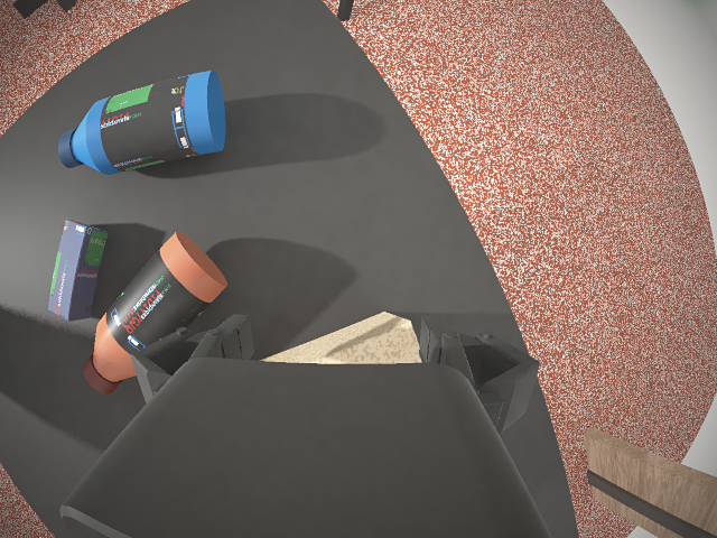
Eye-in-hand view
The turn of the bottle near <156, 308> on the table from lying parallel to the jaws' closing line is 44 deg.
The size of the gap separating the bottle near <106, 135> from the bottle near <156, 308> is 52 millimetres.
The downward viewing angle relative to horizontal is 79 deg.
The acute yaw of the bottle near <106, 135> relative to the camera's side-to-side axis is 8 deg.
